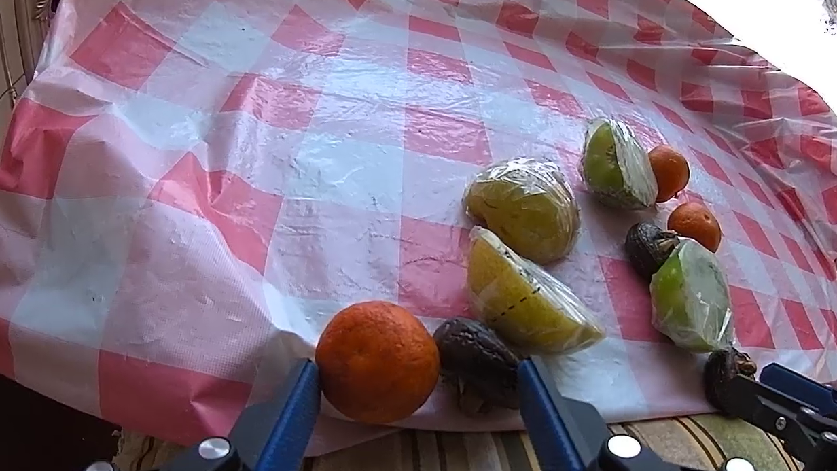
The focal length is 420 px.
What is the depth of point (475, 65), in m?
0.356
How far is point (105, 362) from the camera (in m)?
0.101
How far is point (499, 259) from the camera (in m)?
0.146
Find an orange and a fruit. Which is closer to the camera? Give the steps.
Orange: pixel (375, 354), depth ≈ 11.6 cm
Fruit: pixel (518, 298), depth ≈ 13.6 cm
Compare the depths: 11.6 < 13.6
Closer to the camera: orange
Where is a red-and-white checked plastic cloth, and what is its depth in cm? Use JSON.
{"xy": [261, 109], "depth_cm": 22.7}
